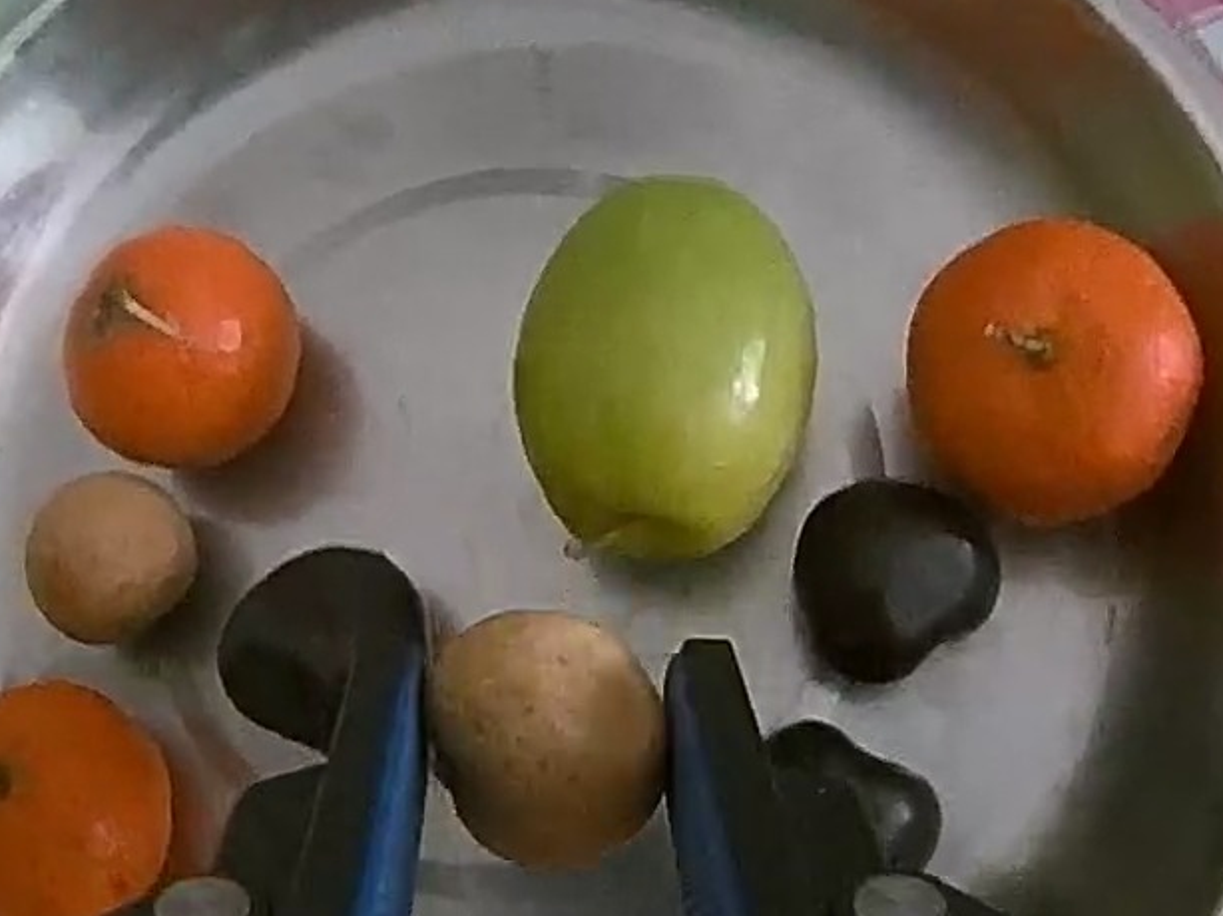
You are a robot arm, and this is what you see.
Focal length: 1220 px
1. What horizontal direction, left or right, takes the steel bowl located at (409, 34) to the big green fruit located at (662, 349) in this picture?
right
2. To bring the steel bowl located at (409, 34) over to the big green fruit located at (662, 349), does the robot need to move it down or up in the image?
down
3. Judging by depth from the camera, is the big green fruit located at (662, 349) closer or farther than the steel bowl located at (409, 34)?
closer
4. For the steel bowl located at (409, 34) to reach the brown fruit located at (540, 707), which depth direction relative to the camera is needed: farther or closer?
closer
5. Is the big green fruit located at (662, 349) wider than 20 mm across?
yep
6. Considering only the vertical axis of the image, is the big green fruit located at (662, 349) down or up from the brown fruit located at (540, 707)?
up
